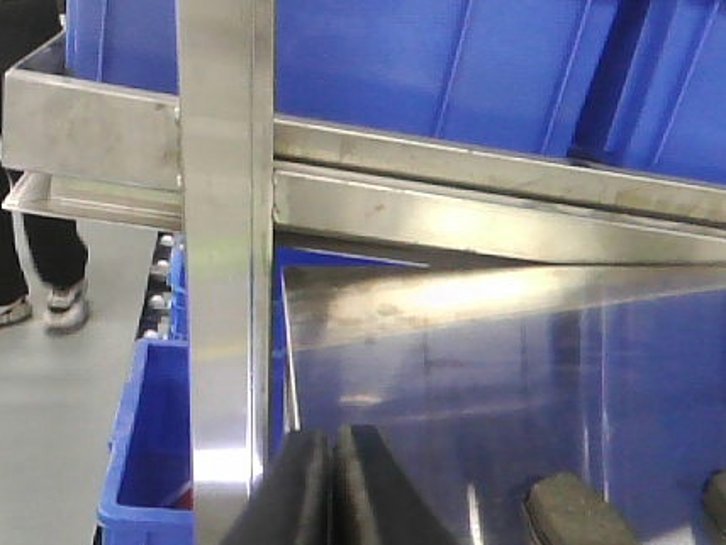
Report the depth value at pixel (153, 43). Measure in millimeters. 674mm
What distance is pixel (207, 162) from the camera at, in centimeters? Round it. 59cm
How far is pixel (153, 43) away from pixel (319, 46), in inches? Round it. 5in
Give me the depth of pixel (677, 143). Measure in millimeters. 742mm
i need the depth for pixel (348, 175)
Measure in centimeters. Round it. 64cm
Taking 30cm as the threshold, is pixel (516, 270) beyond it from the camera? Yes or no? Yes
